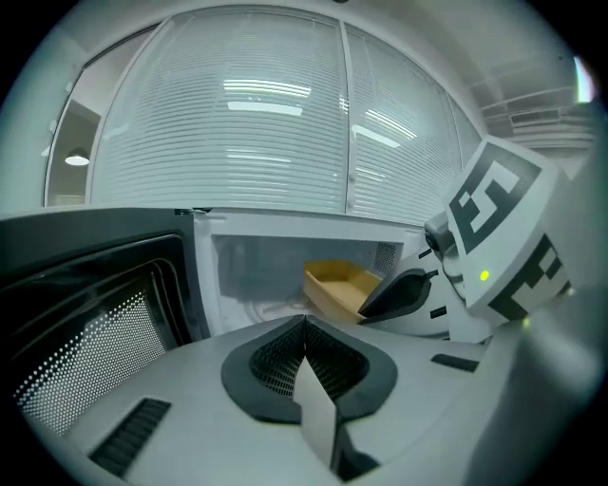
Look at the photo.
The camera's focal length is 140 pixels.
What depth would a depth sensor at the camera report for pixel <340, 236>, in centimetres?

17.9 cm

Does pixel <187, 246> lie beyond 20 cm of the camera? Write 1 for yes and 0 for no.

0

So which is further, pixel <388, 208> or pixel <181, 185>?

pixel <388, 208>

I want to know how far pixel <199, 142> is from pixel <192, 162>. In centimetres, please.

7.4 cm

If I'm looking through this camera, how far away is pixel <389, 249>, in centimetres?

23.9 cm

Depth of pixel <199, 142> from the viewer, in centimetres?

36.0 cm

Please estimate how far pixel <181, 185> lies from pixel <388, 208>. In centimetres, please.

79.8 cm

